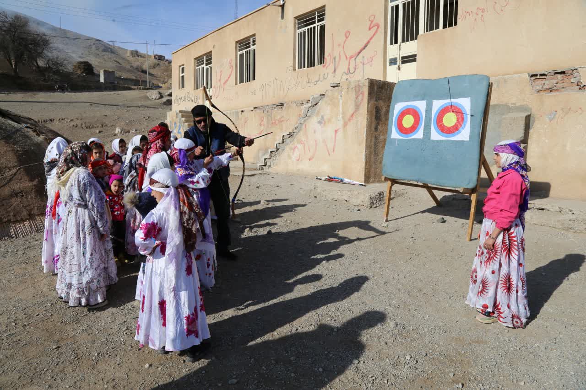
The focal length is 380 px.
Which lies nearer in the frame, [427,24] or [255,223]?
[255,223]

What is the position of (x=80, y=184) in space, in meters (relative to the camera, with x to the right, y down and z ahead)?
(-1.92, -0.10, 3.41)

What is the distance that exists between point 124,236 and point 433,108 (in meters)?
4.40

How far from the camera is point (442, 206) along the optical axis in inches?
250

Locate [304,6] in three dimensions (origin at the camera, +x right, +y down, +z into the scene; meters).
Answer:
(0.34, -5.67, 11.31)

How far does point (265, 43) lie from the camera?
42.5 feet

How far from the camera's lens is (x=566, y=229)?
16.8 ft

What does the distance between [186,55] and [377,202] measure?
50.0ft

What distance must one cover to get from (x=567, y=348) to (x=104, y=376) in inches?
129

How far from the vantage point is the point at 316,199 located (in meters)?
7.15

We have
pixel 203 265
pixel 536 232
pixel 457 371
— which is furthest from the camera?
pixel 536 232

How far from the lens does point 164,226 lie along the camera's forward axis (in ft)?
8.26

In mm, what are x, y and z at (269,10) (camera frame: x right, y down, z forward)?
(-786, -6168, 12570)

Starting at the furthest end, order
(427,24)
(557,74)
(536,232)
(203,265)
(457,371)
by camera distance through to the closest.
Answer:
(427,24), (557,74), (536,232), (203,265), (457,371)

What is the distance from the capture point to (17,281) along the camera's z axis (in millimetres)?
4203

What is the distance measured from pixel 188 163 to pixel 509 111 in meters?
5.51

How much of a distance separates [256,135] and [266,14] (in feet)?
14.0

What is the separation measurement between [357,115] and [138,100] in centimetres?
2453

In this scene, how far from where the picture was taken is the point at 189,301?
257 cm

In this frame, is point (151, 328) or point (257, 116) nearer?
point (151, 328)

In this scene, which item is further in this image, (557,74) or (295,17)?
(295,17)

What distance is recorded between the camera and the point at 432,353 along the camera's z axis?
2.73 m

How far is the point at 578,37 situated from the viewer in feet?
19.7
